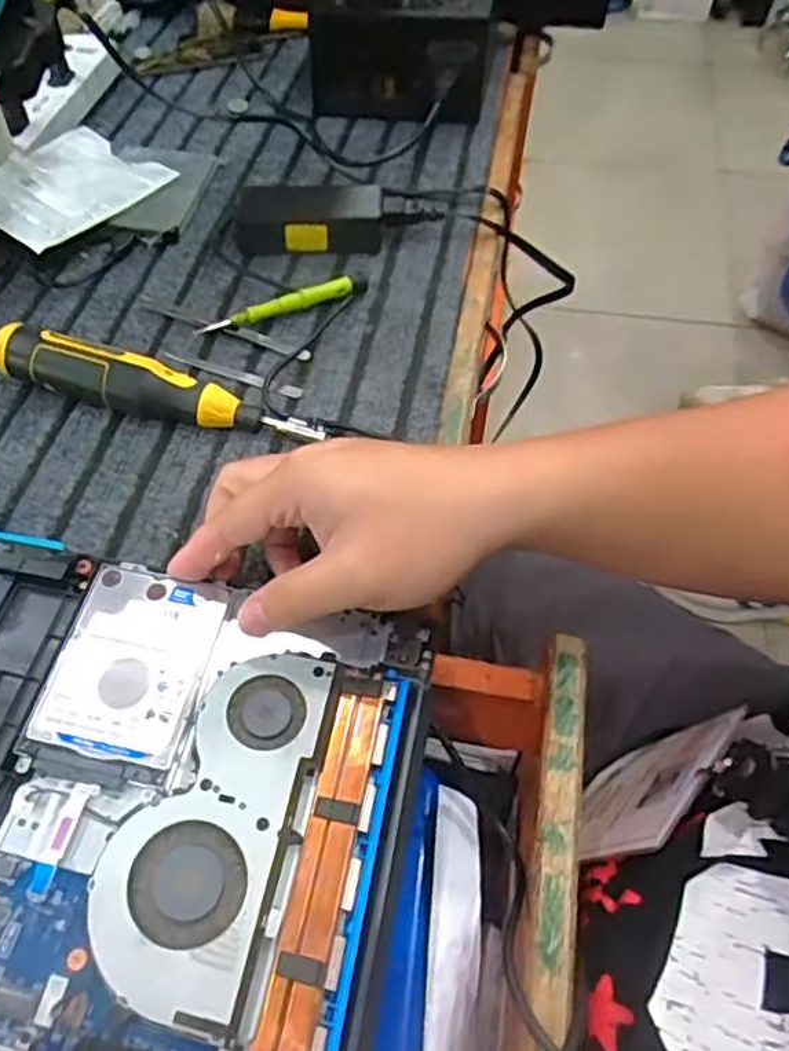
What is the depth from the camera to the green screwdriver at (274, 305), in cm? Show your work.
Opposite edges: (199, 332), (366, 279)
Physical size parallel to the image plane ≈ 12.0 cm
Size in pixels = sqrt((366 - 199)^2 + (332 - 279)^2) = 175 px
Focal length ≈ 790 px
Distance from the camera = focal length * physical size / size in pixels = 790 * 12.0 / 175 = 54.2 cm
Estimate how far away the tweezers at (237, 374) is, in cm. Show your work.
Opposite edges: (157, 354), (302, 394)
Physical size parallel to the image plane ≈ 9.9 cm
Size in pixels = sqrt((302 - 157)^2 + (394 - 354)^2) = 150 px
Distance from the camera = focal length * physical size / size in pixels = 790 * 9.9 / 150 = 52.1 cm
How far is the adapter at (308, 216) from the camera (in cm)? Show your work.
Opposite edges: (233, 221), (381, 220)
Physical size parallel to the image plane ≈ 11.0 cm
Size in pixels = sqrt((381 - 233)^2 + (221 - 220)^2) = 148 px
Distance from the camera = focal length * physical size / size in pixels = 790 * 11.0 / 148 = 58.7 cm
